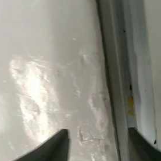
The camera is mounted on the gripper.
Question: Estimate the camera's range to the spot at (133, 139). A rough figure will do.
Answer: roughly 12 cm

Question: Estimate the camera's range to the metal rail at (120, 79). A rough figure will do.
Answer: roughly 17 cm

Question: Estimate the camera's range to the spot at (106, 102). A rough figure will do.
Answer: roughly 18 cm

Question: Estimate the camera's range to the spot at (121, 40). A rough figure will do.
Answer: roughly 16 cm

